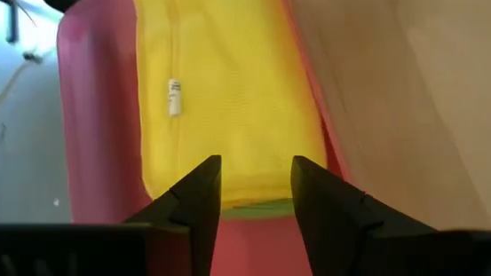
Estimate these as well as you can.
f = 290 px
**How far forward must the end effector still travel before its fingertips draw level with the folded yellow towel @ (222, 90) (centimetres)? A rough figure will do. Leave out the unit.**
7

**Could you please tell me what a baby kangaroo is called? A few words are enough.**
A joey

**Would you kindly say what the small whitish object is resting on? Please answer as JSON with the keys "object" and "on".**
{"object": "small whitish object", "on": "yellow cloth"}

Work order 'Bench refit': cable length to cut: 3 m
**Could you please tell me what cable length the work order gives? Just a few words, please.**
3 m

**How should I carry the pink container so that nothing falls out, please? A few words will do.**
Keep it level and move slowly.

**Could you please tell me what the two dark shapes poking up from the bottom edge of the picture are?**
They are the black fingers of the gripper.

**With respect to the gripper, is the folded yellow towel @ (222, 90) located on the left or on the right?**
left

